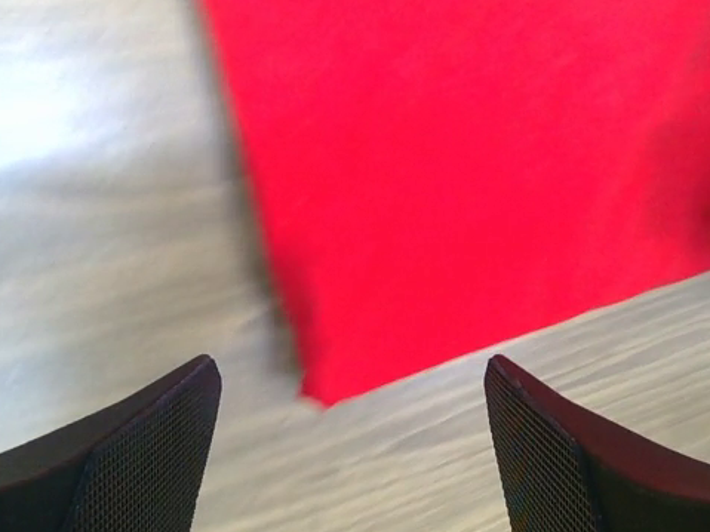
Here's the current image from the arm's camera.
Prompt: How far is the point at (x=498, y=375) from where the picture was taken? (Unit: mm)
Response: Roughly 137 mm

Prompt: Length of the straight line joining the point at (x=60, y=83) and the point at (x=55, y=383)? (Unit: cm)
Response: Roughly 10.0 cm

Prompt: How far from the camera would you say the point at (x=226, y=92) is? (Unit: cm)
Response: Roughly 20.7 cm

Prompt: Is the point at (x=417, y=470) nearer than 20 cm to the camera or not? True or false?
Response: False

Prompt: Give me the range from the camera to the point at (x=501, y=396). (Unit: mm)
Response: Roughly 133 mm

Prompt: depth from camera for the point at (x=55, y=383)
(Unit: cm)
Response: Roughly 20.3 cm

